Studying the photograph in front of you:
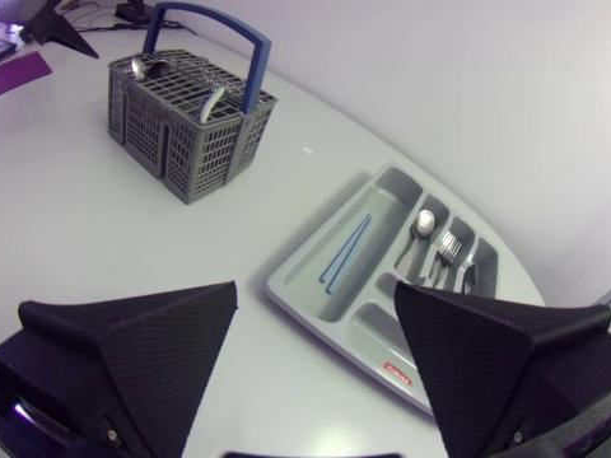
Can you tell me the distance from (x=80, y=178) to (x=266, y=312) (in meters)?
0.299

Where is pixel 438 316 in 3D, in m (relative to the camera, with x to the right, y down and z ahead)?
(0.038, 0.026, 0.075)

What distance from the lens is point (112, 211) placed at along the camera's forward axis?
0.292 metres

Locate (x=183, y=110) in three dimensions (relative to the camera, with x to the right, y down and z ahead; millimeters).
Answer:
(-136, -129, 280)

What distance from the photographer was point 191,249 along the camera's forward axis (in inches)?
12.12

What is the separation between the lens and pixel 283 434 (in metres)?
0.215

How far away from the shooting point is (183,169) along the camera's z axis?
0.311 metres

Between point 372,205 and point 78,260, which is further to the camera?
point 372,205

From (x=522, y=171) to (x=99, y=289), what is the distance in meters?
0.836

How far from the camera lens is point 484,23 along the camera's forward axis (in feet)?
1.409

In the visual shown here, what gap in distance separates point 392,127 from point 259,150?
39.1 centimetres

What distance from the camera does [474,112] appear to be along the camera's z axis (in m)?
0.561

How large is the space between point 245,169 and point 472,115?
1.759ft

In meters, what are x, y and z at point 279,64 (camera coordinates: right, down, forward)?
(-0.081, -0.477, 0.742)

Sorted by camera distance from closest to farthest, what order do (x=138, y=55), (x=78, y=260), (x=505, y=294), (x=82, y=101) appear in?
1. (x=78, y=260)
2. (x=138, y=55)
3. (x=82, y=101)
4. (x=505, y=294)

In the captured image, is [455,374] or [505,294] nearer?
[455,374]

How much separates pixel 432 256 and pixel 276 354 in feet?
0.944

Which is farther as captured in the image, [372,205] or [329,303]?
[372,205]

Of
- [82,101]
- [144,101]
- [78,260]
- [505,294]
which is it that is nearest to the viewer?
[78,260]

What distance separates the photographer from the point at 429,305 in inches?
3.14

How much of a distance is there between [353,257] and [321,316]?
109mm

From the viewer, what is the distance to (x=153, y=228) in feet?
0.997

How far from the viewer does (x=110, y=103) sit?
32.2 cm
